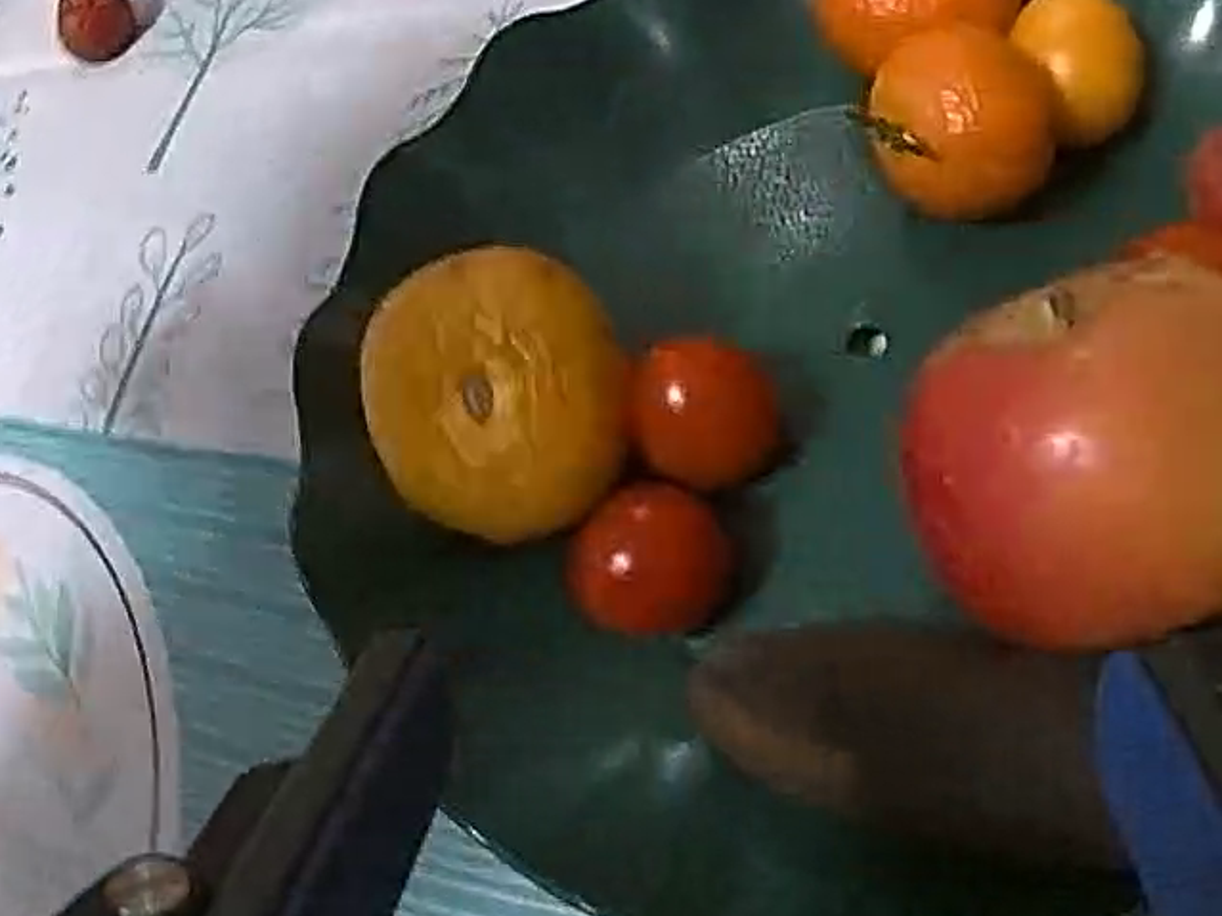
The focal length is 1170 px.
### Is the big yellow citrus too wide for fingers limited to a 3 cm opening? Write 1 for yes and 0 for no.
1

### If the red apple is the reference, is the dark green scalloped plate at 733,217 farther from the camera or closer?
farther

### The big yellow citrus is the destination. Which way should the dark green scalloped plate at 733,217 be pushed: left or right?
left

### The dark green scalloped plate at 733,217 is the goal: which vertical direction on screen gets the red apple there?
up

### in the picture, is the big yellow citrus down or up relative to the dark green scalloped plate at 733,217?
down

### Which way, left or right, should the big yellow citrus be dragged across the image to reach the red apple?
right

